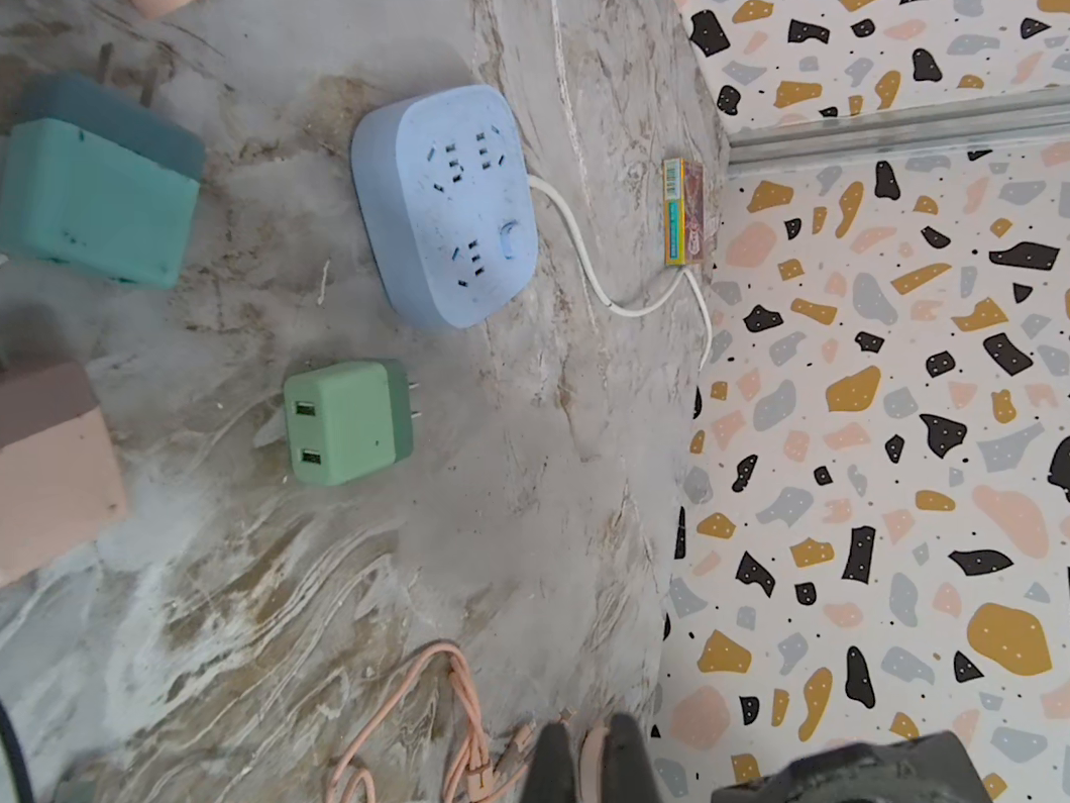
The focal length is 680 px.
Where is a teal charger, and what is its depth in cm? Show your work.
Position in the image: (105, 169)
Endpoints: (78, 269), (122, 97)
Apparent span = sqrt((122 - 78)^2 + (269 - 97)^2) = 178 px
Physical span: about 4.6 cm
Distance from the camera = focal length * physical span / apparent span = 680 * 4.6 / 178 = 17.6 cm
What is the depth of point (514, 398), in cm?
40.9
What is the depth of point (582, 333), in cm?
48.2
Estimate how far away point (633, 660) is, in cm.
58.6
